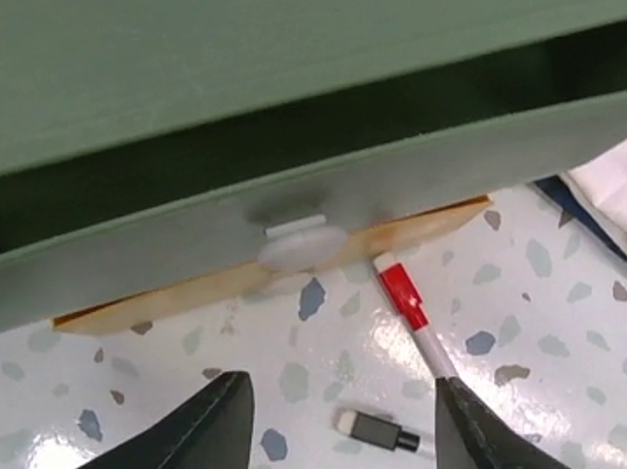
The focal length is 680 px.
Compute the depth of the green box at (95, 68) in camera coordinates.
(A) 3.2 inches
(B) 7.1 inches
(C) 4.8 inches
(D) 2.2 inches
C

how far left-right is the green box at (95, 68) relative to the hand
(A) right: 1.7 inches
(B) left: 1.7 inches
B

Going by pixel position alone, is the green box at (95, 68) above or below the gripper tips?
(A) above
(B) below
A

